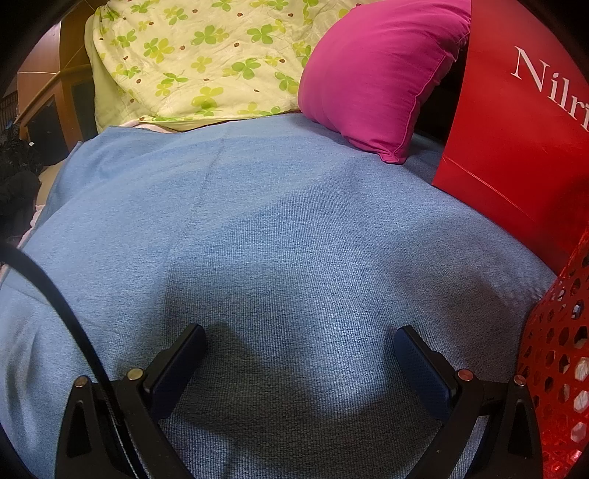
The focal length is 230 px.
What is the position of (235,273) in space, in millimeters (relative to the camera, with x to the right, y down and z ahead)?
(-39, 8, 134)

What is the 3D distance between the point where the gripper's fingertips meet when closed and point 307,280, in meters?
0.025

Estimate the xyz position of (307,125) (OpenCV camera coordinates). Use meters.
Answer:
(0.019, -0.273, 0.402)

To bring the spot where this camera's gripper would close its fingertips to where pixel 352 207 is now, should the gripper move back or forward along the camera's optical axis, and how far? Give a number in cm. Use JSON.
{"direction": "forward", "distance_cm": 4.9}

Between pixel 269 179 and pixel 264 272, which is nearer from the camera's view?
pixel 264 272

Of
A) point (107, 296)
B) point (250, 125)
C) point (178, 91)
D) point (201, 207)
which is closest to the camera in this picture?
point (107, 296)

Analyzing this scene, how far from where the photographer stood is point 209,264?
0.454 feet

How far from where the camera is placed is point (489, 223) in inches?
6.78

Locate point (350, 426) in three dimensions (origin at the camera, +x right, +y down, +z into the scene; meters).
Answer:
(0.022, 0.073, 0.077)

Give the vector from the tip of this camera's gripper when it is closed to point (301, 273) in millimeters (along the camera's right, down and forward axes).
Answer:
(0, -28, 6)

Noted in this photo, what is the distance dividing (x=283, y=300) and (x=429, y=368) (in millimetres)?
81

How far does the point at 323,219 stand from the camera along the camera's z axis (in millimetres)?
166

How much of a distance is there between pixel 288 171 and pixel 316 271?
0.128m

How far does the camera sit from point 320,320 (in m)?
0.115

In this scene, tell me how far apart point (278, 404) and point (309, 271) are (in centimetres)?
7.8

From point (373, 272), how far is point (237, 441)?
4.74 inches

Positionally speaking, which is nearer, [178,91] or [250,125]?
[250,125]

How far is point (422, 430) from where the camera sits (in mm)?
71

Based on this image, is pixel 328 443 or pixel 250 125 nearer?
pixel 328 443

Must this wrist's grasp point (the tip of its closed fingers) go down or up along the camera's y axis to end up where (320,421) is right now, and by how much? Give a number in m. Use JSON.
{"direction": "down", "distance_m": 0.034}

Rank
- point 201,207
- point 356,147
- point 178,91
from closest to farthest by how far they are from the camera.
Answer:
1. point 201,207
2. point 356,147
3. point 178,91

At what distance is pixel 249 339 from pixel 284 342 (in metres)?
0.017

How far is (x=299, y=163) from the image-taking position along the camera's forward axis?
23.4 cm

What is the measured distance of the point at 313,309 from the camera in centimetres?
11.9

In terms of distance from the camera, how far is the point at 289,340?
0.352 feet

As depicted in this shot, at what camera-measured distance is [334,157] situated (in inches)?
9.61

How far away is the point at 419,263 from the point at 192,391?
15.8 cm
